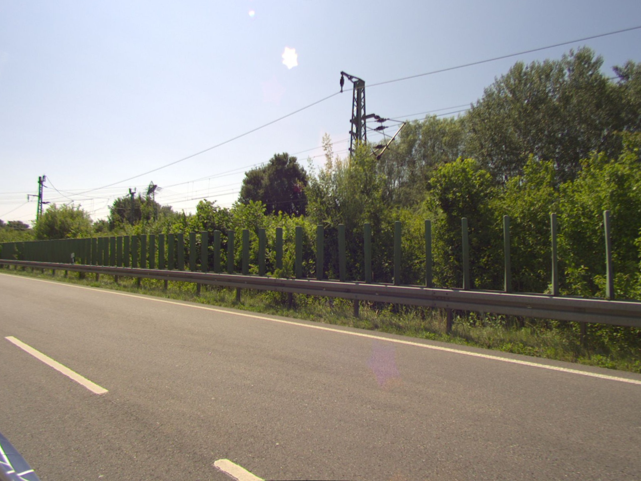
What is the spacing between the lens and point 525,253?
8452 millimetres

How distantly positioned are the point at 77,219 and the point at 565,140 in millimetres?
39368

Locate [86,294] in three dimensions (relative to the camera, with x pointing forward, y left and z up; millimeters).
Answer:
(12909, 7667, -1700)

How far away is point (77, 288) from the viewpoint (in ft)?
47.7

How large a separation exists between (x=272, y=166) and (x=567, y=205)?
50.4 metres

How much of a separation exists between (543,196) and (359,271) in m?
4.78

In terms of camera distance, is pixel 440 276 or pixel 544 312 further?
pixel 440 276

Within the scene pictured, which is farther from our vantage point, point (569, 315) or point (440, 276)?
point (440, 276)

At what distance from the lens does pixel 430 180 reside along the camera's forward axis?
10.3 metres

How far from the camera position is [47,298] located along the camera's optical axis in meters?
11.7

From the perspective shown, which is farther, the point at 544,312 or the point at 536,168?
the point at 536,168

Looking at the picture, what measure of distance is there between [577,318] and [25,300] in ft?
44.1

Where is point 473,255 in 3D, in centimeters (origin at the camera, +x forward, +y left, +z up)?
(921, -348, -33)

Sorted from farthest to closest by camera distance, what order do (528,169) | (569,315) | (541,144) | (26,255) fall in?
1. (541,144)
2. (26,255)
3. (528,169)
4. (569,315)

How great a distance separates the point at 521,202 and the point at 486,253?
4.75 ft

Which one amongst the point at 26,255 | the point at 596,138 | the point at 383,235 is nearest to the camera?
the point at 383,235

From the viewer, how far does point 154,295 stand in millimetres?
12480

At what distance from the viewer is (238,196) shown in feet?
194

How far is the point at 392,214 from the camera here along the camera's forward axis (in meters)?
12.6

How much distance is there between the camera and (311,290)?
8734mm

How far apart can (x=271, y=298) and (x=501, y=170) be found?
31.7m

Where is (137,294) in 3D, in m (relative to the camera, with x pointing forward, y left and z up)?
(12.46, 5.76, -1.66)

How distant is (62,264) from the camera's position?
1912cm
